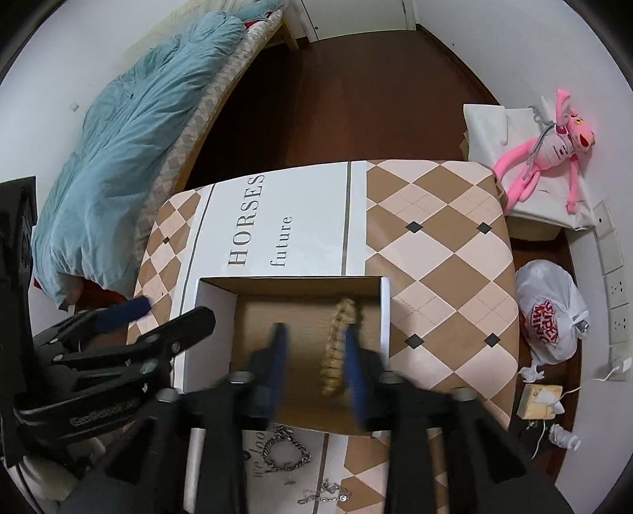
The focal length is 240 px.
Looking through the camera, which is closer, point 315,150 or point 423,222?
point 423,222

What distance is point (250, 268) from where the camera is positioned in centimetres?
29.5

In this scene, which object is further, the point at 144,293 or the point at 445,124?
the point at 445,124

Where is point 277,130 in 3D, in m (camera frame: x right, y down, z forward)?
(-0.182, -0.679, 1.054)

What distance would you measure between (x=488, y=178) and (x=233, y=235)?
349 mm

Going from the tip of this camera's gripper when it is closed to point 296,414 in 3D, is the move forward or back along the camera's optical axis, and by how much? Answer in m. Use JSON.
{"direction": "forward", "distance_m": 0.059}

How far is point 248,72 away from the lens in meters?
1.474

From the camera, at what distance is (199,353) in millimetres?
216

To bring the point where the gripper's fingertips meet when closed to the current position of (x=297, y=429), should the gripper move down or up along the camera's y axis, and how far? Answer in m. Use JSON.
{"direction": "down", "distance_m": 0.133}

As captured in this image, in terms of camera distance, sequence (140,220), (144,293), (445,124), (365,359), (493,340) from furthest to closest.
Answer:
1. (445,124)
2. (140,220)
3. (144,293)
4. (493,340)
5. (365,359)

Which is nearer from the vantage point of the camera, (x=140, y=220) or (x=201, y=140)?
(x=140, y=220)

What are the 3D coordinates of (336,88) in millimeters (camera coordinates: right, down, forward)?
(118, -974, 1054)

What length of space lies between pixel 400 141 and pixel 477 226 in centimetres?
77.9

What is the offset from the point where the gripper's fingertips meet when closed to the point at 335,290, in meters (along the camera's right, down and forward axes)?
(0.018, -0.016, 0.098)

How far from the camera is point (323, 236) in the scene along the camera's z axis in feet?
0.912

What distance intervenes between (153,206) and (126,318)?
16.43 inches

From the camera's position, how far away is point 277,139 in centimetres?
103.1

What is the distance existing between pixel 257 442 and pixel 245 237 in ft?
0.844

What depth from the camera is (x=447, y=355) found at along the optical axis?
0.652 feet

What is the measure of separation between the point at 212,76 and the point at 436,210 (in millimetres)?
838

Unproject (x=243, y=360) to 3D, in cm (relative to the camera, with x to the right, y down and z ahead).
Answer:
(-8.2, 10.5, 25.9)

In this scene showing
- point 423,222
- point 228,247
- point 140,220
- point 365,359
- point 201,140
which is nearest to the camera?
point 365,359

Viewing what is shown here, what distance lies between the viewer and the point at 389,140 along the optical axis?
847 mm

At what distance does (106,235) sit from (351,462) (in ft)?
1.727

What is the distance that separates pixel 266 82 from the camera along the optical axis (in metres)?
1.299

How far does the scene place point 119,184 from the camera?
1.182 ft

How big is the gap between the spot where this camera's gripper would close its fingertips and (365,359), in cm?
3.9
